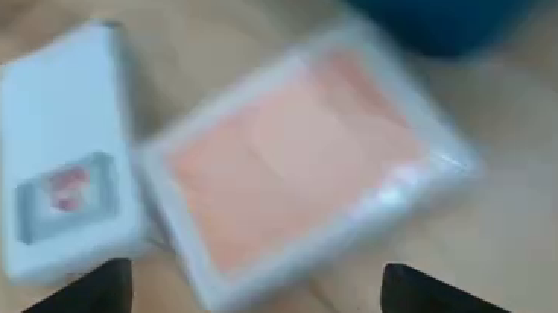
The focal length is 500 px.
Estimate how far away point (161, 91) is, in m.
0.21
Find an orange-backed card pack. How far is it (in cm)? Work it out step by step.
Location: (304, 158)
Endpoints: (172, 241), (421, 89)
Size in the image = √((421 − 172)² + (241 − 89)²) = 292 px
Actual size ≈ 9.3 cm
Depth = focal length × actual size ÷ size in the image = 500 × 9.3 ÷ 292 = 15.9 cm
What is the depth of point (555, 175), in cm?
15.0
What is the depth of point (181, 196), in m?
0.17
